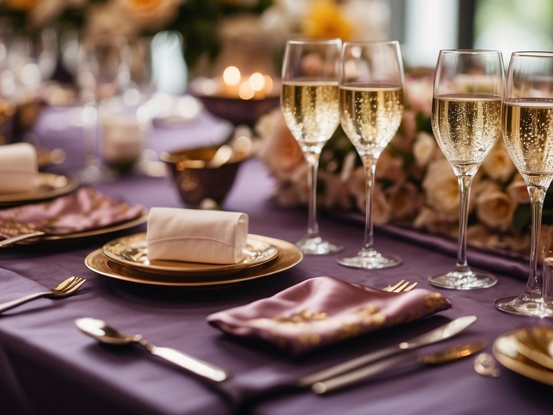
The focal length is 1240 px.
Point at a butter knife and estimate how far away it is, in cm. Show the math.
Location: (393, 362)
Edge pixels: (312, 387), (486, 343)
Apparent span = √((486 - 312)² + (387 - 343)²) = 179 px
Physical span ≈ 13.4 cm
Depth = focal length · physical span / apparent span = 1240 · 13.4 / 179 = 92.8 cm
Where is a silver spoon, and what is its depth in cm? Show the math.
Location: (159, 351)
Edge pixels: (76, 320), (227, 378)
Apparent span = √((227 - 76)² + (378 - 320)²) = 162 px
Physical span ≈ 12.4 cm
Depth = focal length · physical span / apparent span = 1240 · 12.4 / 162 = 94.9 cm
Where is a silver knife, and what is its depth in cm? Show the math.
Location: (390, 350)
Edge pixels: (295, 385), (476, 319)
Apparent span = √((476 - 295)² + (385 - 319)²) = 193 px
Physical span ≈ 14.8 cm
Depth = focal length · physical span / apparent span = 1240 · 14.8 / 193 = 95.1 cm
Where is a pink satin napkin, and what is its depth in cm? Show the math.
Location: (325, 313)
Edge pixels: (209, 323), (447, 300)
Apparent span = √((447 - 209)² + (323 - 300)²) = 239 px
Physical span ≈ 19.5 cm
Depth = focal length · physical span / apparent span = 1240 · 19.5 / 239 = 101.2 cm
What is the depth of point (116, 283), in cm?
114.7
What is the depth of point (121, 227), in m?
1.30
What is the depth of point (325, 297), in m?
1.04
